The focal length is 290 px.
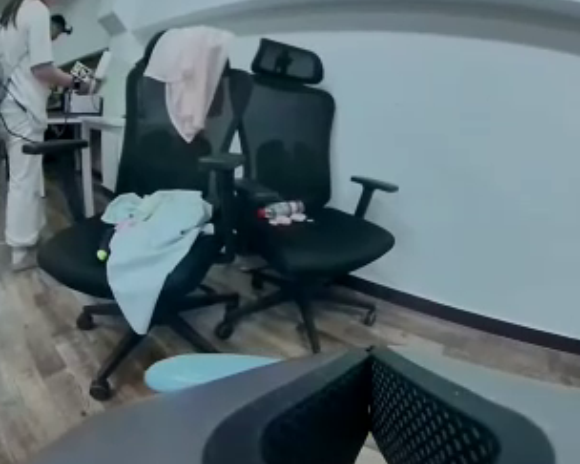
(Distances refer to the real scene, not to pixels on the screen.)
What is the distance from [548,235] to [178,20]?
102.59 inches

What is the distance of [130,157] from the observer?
1078 millimetres

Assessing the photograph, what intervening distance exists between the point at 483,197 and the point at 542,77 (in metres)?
0.571

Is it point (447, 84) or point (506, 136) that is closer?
point (506, 136)

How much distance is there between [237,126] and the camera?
1.112m

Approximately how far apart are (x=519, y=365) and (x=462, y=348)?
0.266 meters

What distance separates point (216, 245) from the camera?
3.105 feet

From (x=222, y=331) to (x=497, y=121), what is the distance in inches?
55.16

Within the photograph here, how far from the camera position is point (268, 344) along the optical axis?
1150mm

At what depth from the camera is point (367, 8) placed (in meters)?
1.100

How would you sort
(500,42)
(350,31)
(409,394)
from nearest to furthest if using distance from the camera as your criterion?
(409,394) → (500,42) → (350,31)

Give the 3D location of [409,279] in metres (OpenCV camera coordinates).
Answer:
(0.579, 0.249, 1.345)

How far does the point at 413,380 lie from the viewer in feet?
0.259

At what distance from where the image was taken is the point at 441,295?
1.262m

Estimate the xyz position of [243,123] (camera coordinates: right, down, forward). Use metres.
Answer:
(-0.199, -0.428, 1.133)

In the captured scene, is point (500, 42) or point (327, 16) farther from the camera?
point (327, 16)

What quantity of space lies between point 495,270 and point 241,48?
187.7 centimetres

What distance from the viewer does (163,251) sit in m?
0.782

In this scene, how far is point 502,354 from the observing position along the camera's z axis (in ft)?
3.305

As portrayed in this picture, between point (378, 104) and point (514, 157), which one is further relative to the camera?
point (378, 104)

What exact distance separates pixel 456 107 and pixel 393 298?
3.226 feet

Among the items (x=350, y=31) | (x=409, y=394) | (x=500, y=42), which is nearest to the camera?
(x=409, y=394)

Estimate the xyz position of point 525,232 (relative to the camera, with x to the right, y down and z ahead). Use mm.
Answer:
(975, 22, 952)
